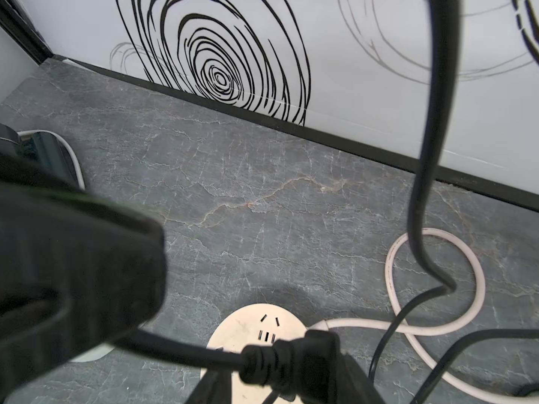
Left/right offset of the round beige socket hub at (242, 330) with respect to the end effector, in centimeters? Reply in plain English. The lateral offset of the round beige socket hub at (242, 330) from the gripper fingertips is 4.1 centimeters left.
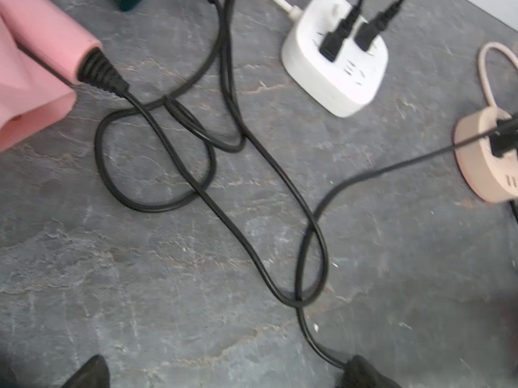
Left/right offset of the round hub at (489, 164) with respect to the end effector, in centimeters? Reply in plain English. The lateral offset of the round hub at (489, 164) from the gripper fingertips is 30.0 centimeters right.
